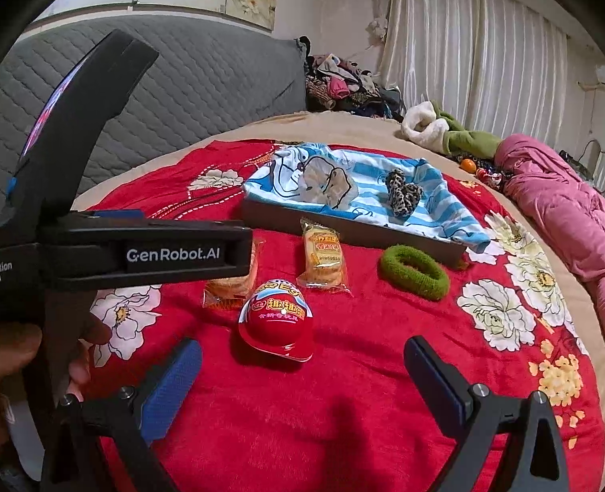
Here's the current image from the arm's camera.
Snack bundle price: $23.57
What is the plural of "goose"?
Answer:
Geese.
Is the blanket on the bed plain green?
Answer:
No, it's red with flowers.
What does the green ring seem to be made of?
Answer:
Fuzzy fabric or yarn.
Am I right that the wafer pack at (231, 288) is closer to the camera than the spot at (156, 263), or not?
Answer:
No
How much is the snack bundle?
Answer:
The snack bundle costs $23.57.
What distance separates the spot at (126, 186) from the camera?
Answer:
14.4 inches
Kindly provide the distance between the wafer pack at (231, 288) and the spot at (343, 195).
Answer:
8.6 inches
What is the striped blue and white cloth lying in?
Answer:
A shallow brown box or tray.
